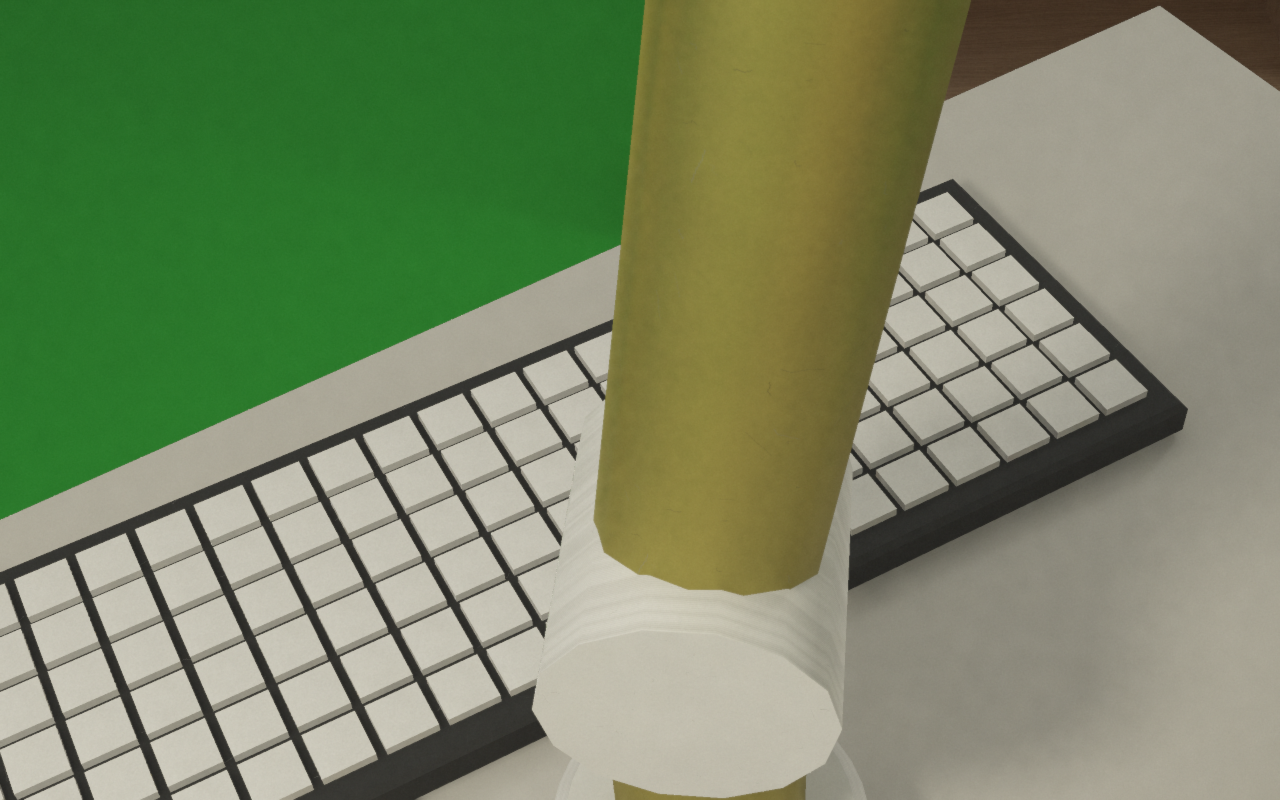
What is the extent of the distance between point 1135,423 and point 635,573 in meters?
0.267

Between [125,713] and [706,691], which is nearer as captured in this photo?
[706,691]

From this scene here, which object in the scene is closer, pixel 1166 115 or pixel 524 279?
pixel 1166 115

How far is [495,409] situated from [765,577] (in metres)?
0.246

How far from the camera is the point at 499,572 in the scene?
0.530 metres

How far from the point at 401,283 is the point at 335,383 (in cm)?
115.1

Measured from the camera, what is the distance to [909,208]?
28.1 cm

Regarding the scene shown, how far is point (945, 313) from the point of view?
0.593 m

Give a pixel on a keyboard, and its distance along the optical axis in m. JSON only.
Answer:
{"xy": [448, 538], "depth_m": 0.540}

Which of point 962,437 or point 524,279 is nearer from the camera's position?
point 962,437

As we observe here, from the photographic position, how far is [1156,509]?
0.555 m

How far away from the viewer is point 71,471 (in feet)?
5.265

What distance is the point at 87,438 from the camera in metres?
1.631

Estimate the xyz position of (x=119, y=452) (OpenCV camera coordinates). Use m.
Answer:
(-0.474, 0.048, 1.617)

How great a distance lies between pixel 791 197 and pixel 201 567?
324mm

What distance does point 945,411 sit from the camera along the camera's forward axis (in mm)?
564

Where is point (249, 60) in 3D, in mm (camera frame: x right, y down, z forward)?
(-440, -383, 2003)

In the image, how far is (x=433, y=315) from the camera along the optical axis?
171.5 cm
